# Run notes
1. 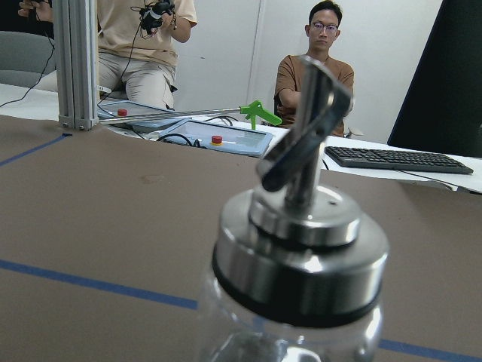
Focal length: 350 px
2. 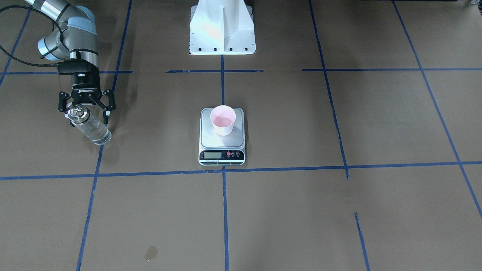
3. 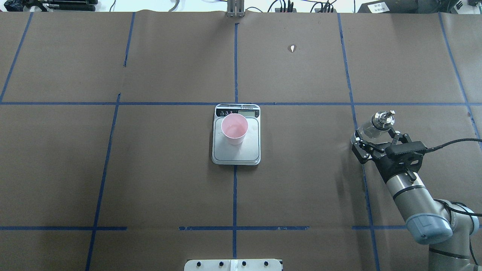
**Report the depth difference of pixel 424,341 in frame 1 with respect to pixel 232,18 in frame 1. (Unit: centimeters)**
-203.0

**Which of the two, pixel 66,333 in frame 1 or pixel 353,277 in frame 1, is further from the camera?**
pixel 66,333 in frame 1

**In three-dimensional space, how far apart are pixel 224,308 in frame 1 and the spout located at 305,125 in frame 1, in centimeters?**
5.5

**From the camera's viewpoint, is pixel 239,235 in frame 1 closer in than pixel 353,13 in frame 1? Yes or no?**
Yes

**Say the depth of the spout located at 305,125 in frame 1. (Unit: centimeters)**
9.2

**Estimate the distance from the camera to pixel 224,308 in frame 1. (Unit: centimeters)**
9.8

